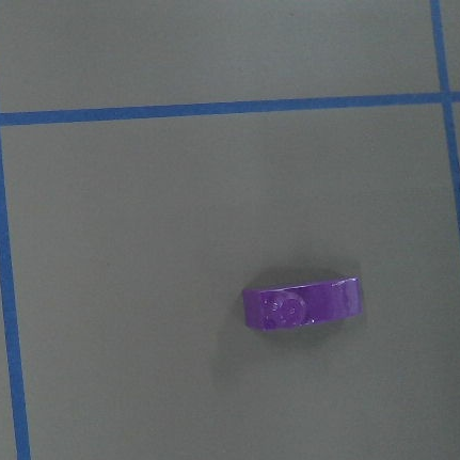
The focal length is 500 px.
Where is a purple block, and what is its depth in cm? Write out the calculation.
Pixel: (324, 301)
Opposite edges: (245, 311), (360, 298)
Span in pixels = sqrt((360 - 245)^2 + (311 - 298)^2) = 116 px
Actual span ≈ 9.2 cm
Distance = focal length * actual span / span in pixels = 500 * 9.2 / 116 = 39.7 cm
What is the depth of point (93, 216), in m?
0.392
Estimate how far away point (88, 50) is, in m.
0.397
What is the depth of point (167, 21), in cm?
40.9
